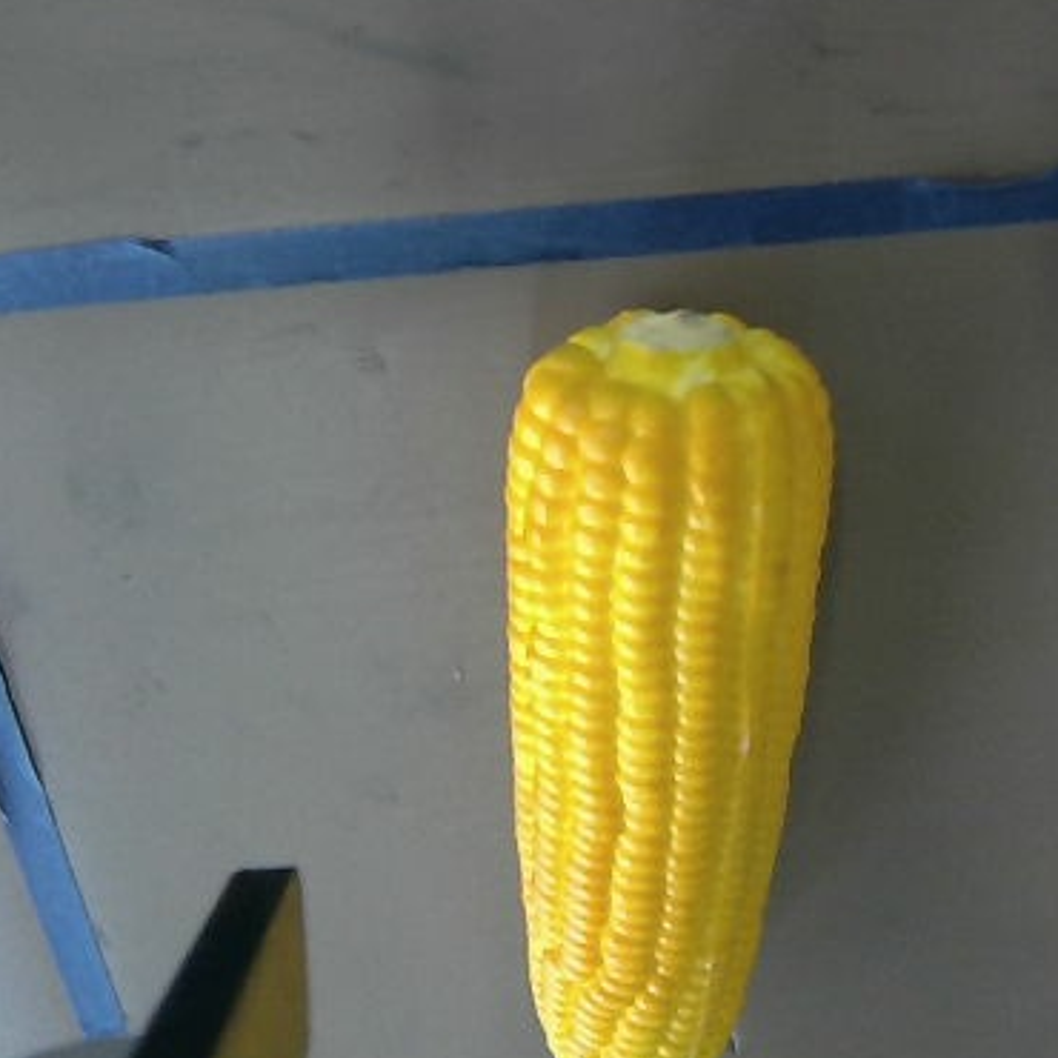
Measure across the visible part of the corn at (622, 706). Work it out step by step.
True size ~ 4.8 cm
Endpoints: (513, 706), (799, 706)
Apparent size = 799 - 513 = 286 px
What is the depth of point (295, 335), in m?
0.227
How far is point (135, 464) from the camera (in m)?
0.235
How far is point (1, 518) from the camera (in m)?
0.239
